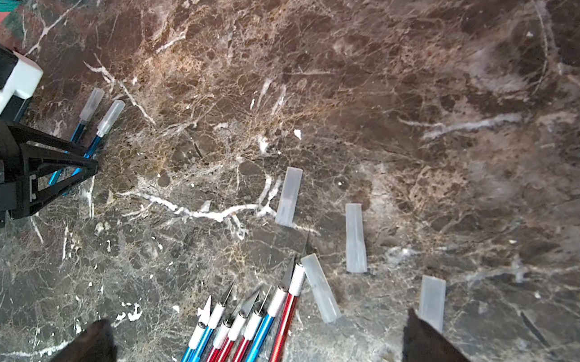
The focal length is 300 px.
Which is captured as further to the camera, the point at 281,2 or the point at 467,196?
the point at 281,2

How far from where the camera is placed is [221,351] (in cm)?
24.5

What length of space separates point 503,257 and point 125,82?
363 millimetres

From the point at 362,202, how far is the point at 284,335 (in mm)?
105

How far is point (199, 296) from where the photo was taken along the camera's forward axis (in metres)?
0.261

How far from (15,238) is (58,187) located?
0.222m

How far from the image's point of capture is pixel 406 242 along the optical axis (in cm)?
19.9

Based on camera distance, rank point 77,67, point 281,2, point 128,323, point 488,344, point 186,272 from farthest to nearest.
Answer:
point 77,67, point 128,323, point 186,272, point 281,2, point 488,344

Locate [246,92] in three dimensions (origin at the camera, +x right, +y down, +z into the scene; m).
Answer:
(-0.038, -0.071, 0.253)

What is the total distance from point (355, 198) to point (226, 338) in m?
0.147

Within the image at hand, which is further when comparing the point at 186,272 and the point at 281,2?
the point at 186,272

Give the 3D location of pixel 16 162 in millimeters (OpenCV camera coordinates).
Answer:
(-247, -15, 243)

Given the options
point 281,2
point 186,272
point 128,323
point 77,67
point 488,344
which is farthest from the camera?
point 77,67

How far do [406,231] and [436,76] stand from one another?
0.301 feet

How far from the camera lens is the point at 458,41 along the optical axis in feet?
0.632

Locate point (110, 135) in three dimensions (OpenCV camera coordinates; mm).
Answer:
(-211, -49, 327)

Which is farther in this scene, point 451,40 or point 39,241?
point 39,241

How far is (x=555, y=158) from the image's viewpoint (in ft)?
0.568

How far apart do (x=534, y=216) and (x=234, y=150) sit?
0.196 meters

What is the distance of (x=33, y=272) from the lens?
376mm

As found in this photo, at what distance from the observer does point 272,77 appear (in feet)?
0.799

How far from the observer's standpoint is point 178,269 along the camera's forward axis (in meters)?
0.273

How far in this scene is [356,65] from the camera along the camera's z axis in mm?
217
